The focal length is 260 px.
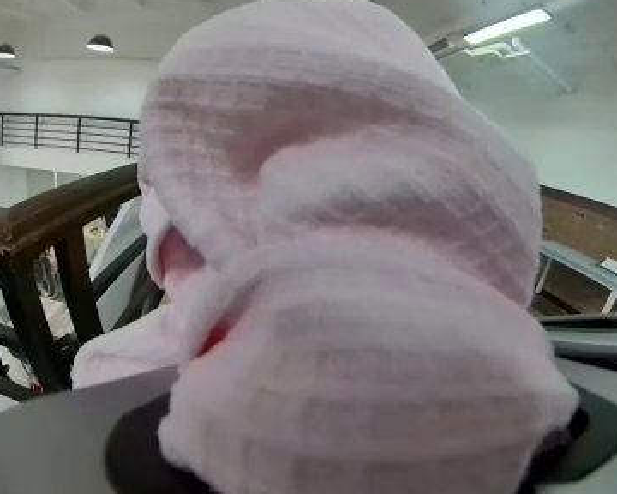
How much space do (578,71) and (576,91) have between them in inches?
11.66

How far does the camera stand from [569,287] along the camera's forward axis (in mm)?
2054

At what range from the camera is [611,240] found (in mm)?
1587

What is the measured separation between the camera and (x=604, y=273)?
1.353 metres

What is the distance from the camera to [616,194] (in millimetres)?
1508

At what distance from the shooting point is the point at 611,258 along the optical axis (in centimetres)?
157.9

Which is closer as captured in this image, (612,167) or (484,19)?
(612,167)

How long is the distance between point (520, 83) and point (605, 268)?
316.7 cm

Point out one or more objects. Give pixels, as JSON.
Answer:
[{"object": "cloth", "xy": [348, 314]}]

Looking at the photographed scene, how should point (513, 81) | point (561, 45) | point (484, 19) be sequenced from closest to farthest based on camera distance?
1. point (561, 45)
2. point (484, 19)
3. point (513, 81)

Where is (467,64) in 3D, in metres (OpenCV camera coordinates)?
(2.901, -3.636, 3.690)

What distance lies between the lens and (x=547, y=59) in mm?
1745

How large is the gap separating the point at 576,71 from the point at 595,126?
2.575ft

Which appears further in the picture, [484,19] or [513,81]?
[513,81]

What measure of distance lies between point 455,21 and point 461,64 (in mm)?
1727

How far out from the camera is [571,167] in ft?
6.728

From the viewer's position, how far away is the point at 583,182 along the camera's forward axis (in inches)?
75.03

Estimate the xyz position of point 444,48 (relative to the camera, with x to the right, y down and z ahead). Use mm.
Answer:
(1598, -2572, 2445)
